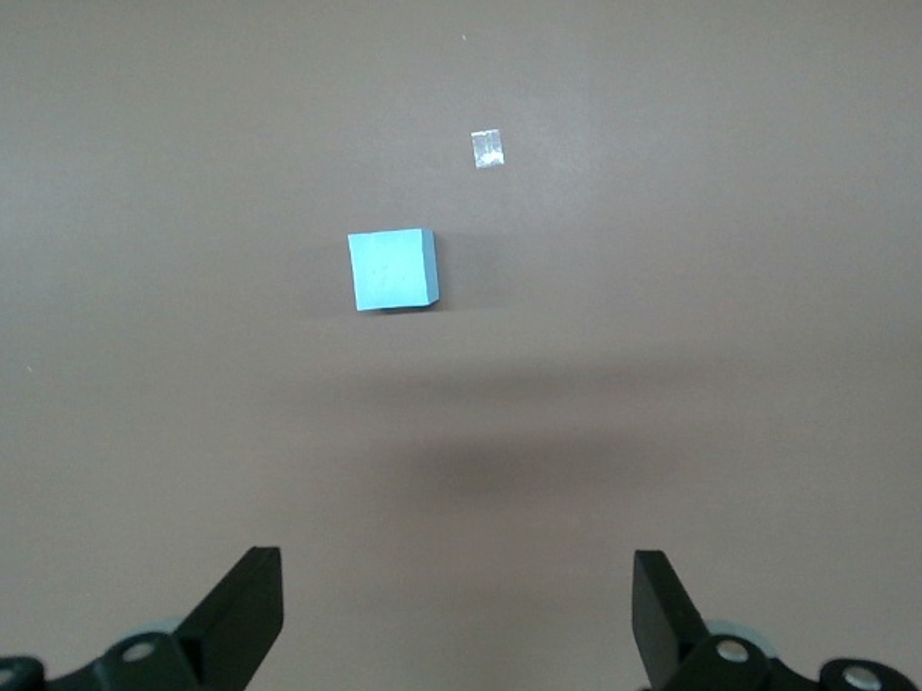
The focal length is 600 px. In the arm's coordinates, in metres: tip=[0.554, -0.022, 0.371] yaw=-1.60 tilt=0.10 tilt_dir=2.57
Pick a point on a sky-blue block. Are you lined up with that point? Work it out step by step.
Sky-blue block: pixel (394, 263)
Going straight down, the gripper lands at: (506, 334)
Gap right in the picture ≈ -0.085 m
Gap up in the picture ≈ 0.066 m
Picture right, in the arm's axes = (cos(yaw), sin(yaw)) = (cos(-1.60), sin(-1.60)) = (-0.029, -1.000)
Picture up, in the arm's axes = (-sin(yaw), cos(yaw)) = (1.000, -0.029)
Move = gap right · picture right + gap up · picture up = -0.085 · (-0.029, -1.000) + 0.066 · (1.000, -0.029) = (0.068, 0.083) m
New position = tip + move = (0.554, -0.022) + (0.068, 0.083) = (0.622, 0.061) m
Length of the move = √(0.068² + 0.083²) = 0.107 m
Lined up (within 0.02 m)? 0.107 ≥ 0.02, so no
